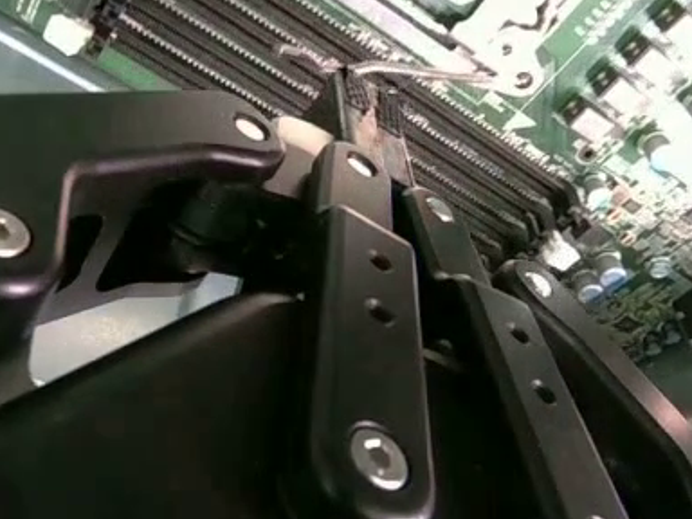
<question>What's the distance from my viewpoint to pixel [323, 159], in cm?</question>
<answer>Approximately 12.5 centimeters</answer>
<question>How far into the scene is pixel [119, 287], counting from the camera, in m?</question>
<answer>Approximately 0.113 meters</answer>
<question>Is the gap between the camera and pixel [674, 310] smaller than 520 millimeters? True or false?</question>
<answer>True</answer>
